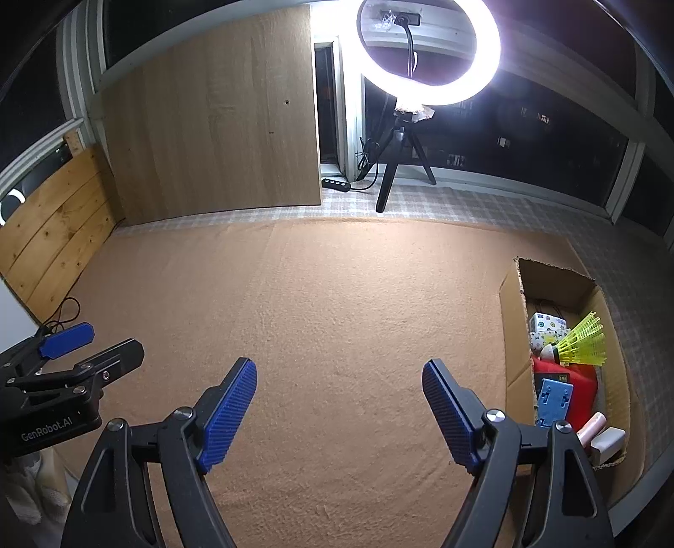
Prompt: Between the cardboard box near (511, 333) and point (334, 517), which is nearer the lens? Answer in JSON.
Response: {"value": "point (334, 517)"}

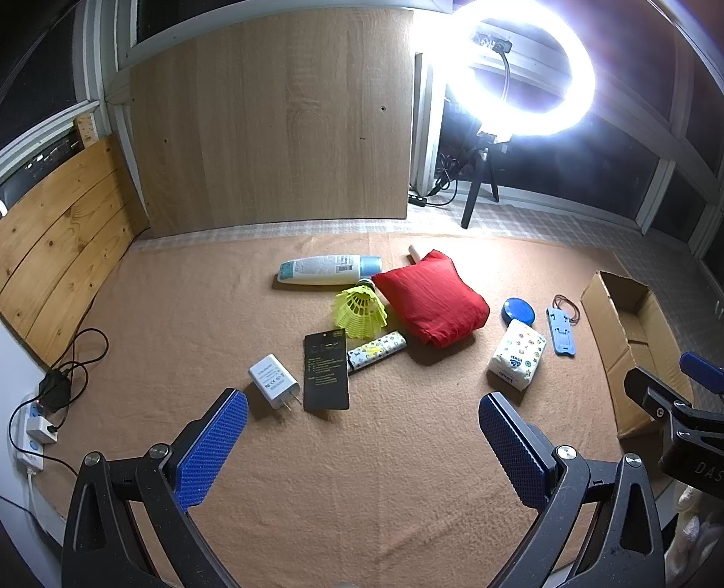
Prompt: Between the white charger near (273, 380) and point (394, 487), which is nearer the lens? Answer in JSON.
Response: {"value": "point (394, 487)"}

